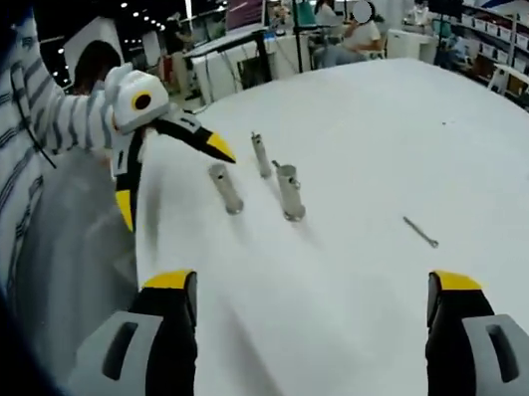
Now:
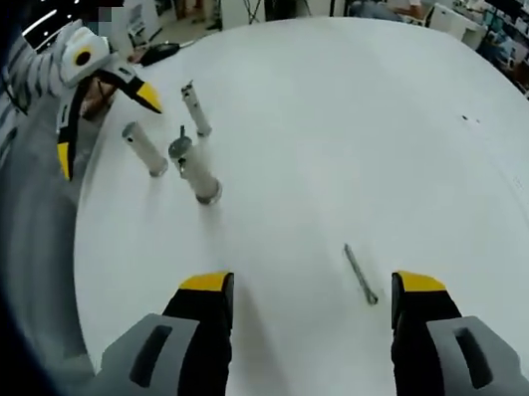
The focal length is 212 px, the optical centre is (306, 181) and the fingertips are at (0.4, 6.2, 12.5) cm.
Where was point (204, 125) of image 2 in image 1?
[267, 168]
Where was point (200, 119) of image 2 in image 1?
[265, 163]
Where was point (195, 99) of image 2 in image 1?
[263, 146]
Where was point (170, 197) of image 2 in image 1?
[257, 225]
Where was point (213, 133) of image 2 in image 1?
[274, 174]
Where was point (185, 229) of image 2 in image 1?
[285, 243]
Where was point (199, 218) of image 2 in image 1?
[294, 233]
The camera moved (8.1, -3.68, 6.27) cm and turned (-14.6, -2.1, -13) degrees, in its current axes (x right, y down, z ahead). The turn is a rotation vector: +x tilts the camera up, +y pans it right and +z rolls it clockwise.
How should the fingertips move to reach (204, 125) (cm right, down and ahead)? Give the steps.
Same point in image 1: (267, 168)
Lens distortion: too large to triangulate
Depth by eye ≈ 20.2 cm
Right of the camera ≈ -10.8 cm
Down from the camera ≈ -6.0 cm
From the fingertips = (right, down, depth) - fingertips = (-10.8, -6.0, 20.2) - (0.4, 6.2, 12.5) = (-11.2, -12.2, 7.7) cm
Is that point where the fingertips would close? no
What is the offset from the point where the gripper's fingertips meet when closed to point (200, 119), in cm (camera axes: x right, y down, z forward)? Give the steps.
Same point in image 1: (265, 163)
Lens distortion: too large to triangulate
Depth by eye ≈ 19.3 cm
Right of the camera ≈ -10.9 cm
Down from the camera ≈ -6.4 cm
From the fingertips = (right, down, depth) - fingertips = (-10.9, -6.4, 19.3) - (0.4, 6.2, 12.5) = (-11.3, -12.6, 6.8) cm
Is that point where the fingertips would close? no
